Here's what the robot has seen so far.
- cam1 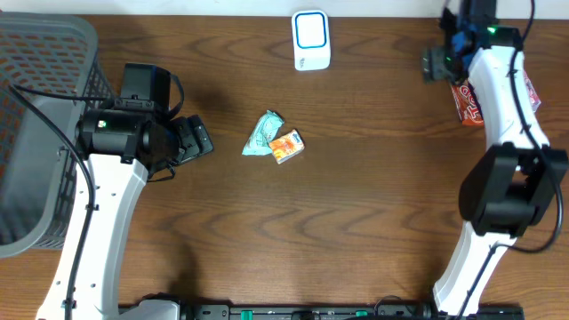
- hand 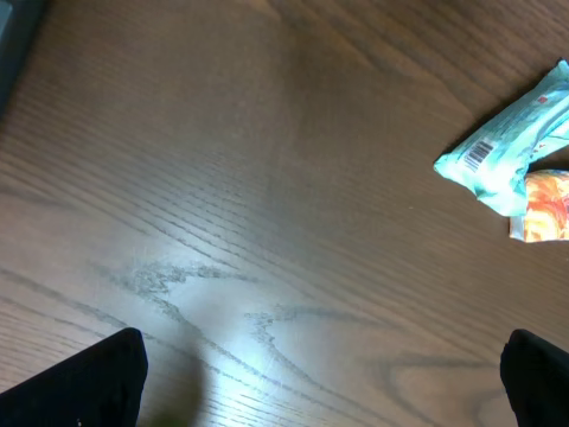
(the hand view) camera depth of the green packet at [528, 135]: 0.250 m
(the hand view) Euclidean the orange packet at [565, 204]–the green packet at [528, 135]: 0.067 m
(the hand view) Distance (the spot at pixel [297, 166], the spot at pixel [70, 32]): 0.177 m
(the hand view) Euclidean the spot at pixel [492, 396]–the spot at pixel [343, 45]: 0.327 m
